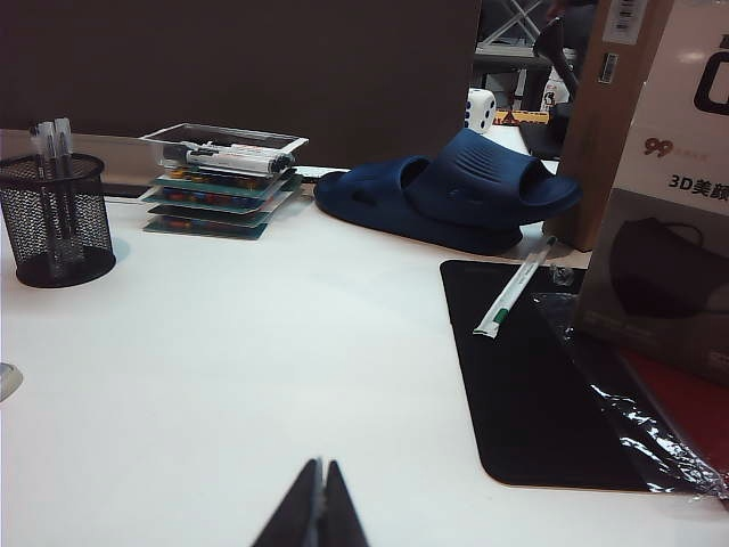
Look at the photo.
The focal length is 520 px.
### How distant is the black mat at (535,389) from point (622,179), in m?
0.160 metres.

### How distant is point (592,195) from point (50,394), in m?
0.539 metres.

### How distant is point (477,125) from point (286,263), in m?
0.738 metres.

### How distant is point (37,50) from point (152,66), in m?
0.159 metres.

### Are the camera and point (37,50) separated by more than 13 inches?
Yes.

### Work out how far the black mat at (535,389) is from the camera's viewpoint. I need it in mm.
369 millimetres.

